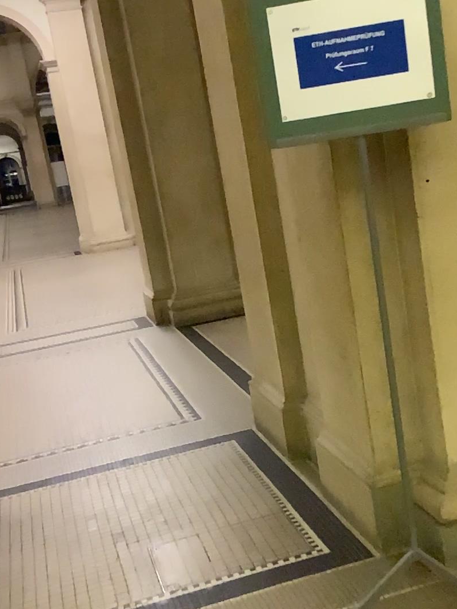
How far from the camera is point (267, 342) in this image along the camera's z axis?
14.2ft

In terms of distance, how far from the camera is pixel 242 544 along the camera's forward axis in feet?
11.0

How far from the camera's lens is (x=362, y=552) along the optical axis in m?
3.17

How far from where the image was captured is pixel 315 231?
3.24m

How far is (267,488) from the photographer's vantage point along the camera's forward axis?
3.87m

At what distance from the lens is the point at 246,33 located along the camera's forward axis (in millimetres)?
3733

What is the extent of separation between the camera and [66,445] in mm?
4896

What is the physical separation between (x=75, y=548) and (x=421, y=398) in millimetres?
1523

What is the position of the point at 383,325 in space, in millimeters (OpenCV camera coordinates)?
(505, 69, 2938)

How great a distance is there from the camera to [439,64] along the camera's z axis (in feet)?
8.06

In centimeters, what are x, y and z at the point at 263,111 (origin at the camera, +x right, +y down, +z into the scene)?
(14, -76, 359)

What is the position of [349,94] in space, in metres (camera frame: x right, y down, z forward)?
(0.33, -0.57, 2.47)

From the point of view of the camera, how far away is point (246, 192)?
13.4 ft
